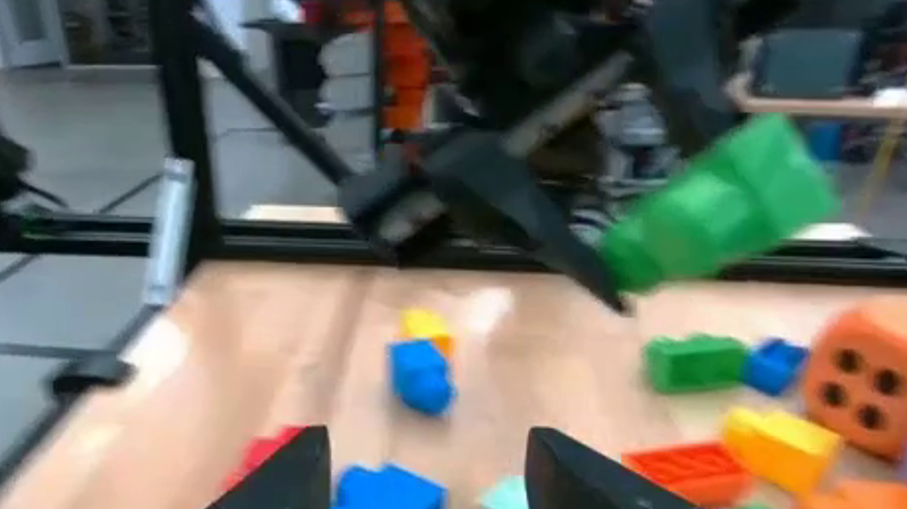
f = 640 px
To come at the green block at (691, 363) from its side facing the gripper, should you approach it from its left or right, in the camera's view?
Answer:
left
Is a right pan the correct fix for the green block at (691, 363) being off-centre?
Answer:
yes
